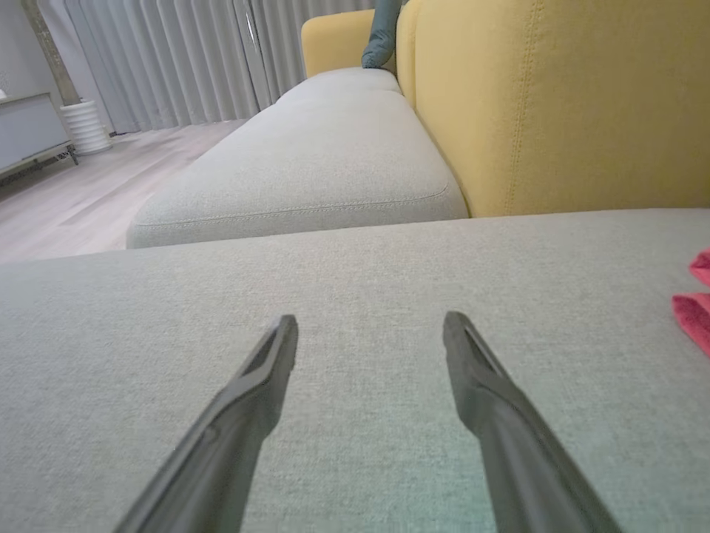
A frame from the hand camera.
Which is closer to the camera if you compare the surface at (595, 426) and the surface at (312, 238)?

the surface at (595, 426)

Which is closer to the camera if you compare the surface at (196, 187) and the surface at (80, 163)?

the surface at (196, 187)

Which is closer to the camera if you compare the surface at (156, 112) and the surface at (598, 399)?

the surface at (598, 399)

